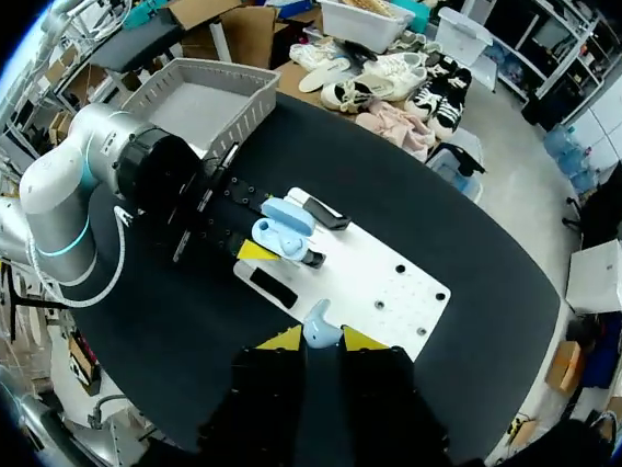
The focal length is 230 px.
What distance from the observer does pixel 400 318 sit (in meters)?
0.298

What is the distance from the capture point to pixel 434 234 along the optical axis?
339 mm

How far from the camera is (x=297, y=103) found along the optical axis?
0.414 meters

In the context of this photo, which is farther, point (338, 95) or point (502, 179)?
point (502, 179)

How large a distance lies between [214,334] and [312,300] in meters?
0.159

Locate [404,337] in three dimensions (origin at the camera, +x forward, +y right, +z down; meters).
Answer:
(0.291, 0.134, 0.150)

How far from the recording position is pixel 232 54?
1.124 meters

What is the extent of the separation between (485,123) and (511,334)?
1.972 metres

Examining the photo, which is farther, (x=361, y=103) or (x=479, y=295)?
(x=361, y=103)

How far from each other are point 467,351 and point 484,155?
5.475ft

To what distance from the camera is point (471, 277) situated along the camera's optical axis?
12.55 inches

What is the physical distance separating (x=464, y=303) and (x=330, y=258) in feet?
0.789

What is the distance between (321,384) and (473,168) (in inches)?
46.81

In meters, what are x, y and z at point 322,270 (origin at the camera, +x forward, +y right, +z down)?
(0.318, 0.016, 0.051)

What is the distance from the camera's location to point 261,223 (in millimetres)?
197

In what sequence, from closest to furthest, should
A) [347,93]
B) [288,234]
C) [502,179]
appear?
[288,234] < [347,93] < [502,179]

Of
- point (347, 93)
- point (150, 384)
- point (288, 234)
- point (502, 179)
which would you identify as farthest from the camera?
point (502, 179)

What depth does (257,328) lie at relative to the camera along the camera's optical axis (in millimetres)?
304

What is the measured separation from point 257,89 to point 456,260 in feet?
1.593

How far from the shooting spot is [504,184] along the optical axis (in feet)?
4.091

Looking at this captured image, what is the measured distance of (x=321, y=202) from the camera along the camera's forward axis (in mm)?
342

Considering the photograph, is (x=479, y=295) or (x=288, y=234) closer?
(x=288, y=234)

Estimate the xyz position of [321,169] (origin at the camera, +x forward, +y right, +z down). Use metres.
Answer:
(0.370, 0.016, -0.106)
